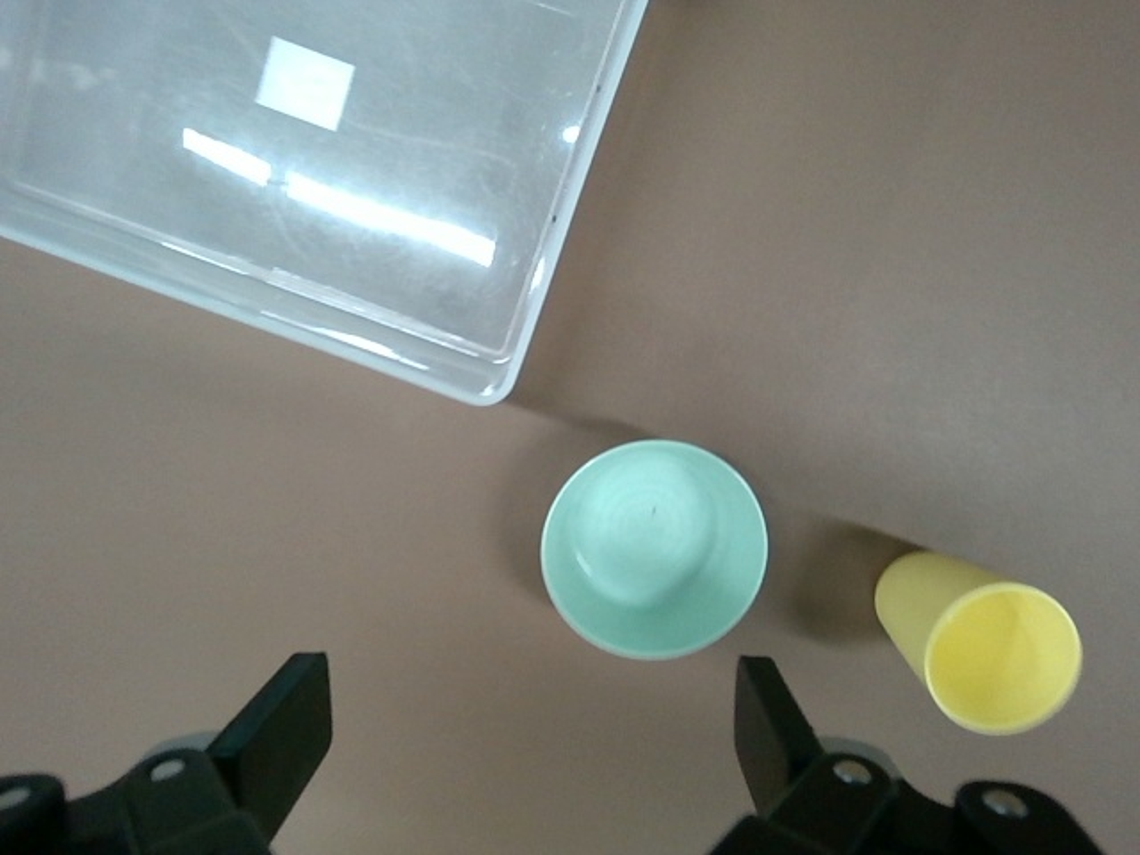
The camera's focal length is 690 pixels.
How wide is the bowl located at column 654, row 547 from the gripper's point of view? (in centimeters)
The bowl located at column 654, row 547: about 12.4cm.
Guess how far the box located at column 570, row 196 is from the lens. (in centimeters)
The camera is 34.2cm from the box located at column 570, row 196.
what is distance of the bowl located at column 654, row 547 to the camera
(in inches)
Roughly 16.0in from the viewpoint.
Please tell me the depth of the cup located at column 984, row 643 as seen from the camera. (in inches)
Looks like 15.0in.
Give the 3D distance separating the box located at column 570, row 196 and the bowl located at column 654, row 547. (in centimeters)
Just about 20.1cm.
